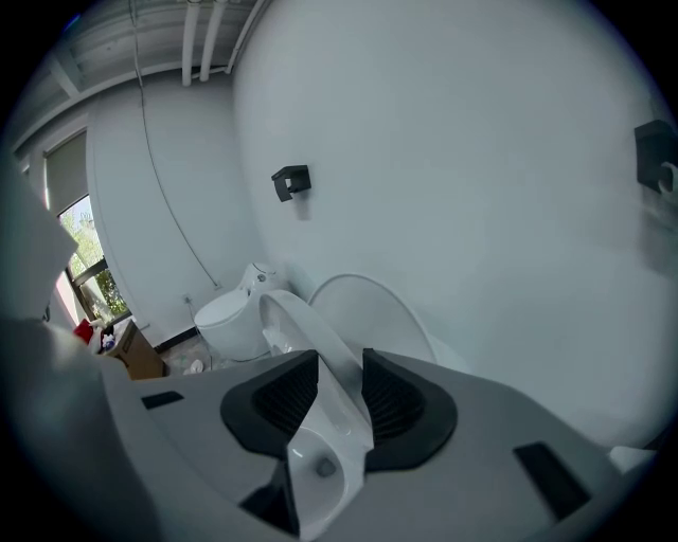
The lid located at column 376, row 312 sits 0.194 m from the camera.
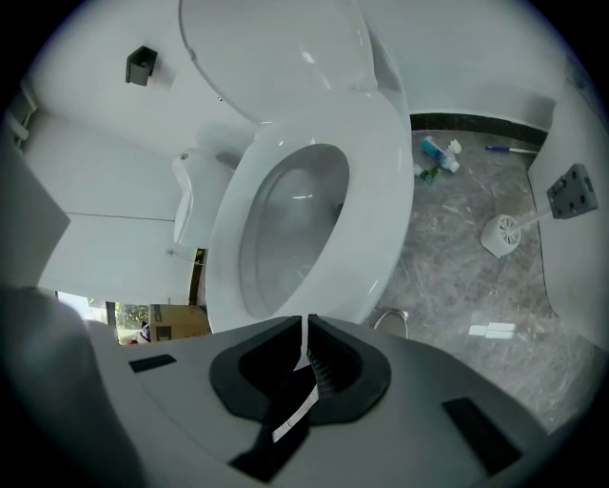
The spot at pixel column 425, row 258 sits 0.386 m from the camera.
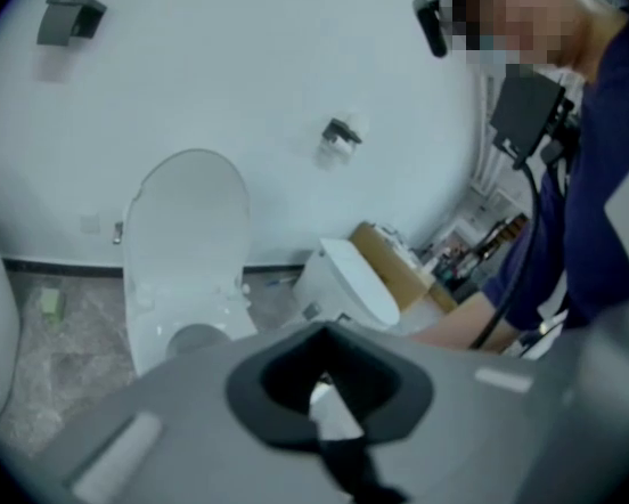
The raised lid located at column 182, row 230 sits 0.393 m from the camera.
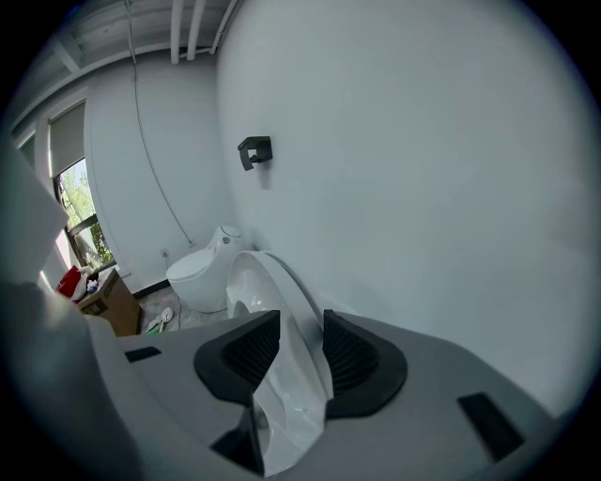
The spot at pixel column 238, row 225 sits 1.501 m from the camera.
